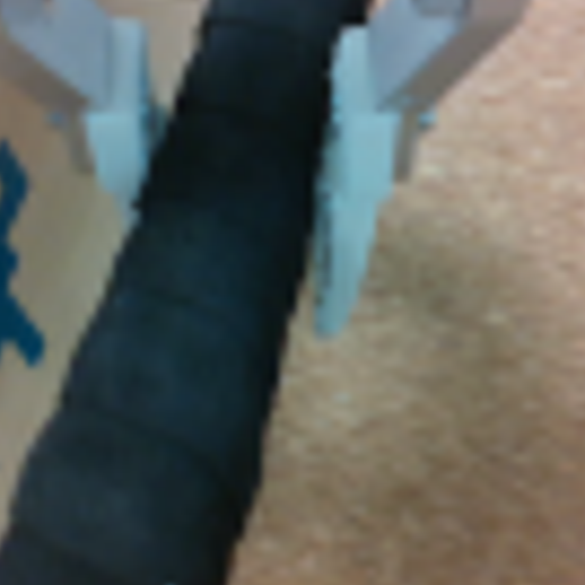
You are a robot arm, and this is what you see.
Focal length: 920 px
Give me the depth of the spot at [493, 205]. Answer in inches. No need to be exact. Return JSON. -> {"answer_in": 13}
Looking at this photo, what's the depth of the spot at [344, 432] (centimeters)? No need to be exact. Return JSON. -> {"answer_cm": 29}
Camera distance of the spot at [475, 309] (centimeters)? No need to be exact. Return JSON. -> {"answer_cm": 30}
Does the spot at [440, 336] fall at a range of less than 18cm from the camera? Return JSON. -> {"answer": false}
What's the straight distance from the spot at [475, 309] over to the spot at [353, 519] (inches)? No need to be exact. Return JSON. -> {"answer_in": 3}
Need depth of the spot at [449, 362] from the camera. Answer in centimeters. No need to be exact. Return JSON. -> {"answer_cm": 29}
